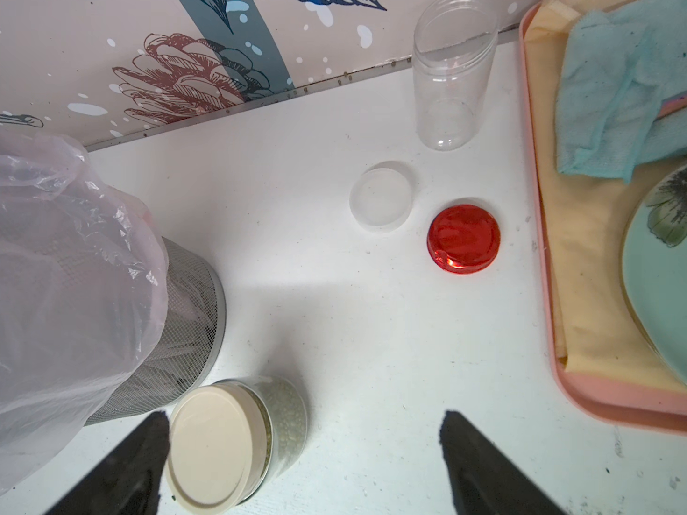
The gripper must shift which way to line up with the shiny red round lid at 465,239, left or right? right
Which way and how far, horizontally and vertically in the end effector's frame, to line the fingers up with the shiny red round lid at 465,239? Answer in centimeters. right: 15.4 / down: 3.9
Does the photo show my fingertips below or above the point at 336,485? above
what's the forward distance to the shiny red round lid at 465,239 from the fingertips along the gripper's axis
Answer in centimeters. 21.2
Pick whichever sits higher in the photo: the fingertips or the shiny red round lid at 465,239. the shiny red round lid at 465,239
